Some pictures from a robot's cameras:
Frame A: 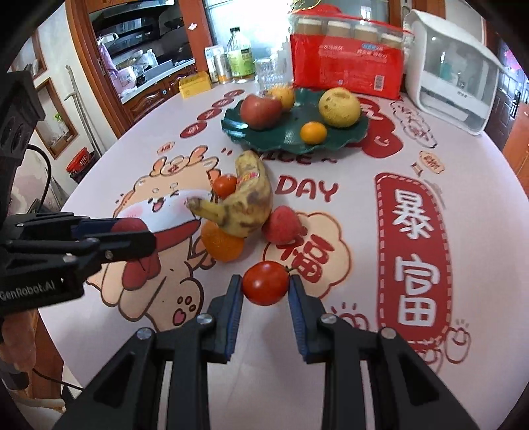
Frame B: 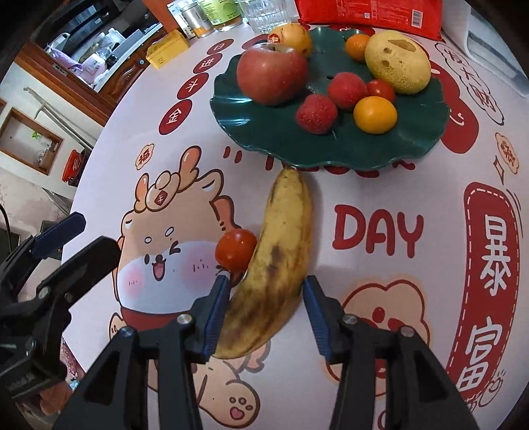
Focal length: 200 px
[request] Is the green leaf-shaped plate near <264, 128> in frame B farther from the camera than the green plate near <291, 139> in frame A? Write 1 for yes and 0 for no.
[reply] 0
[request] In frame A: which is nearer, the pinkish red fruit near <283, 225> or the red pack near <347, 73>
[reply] The pinkish red fruit
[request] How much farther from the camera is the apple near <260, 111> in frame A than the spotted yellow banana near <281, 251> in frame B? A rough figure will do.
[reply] 152 mm
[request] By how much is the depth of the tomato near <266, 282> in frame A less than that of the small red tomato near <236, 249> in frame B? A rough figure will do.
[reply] 26 mm
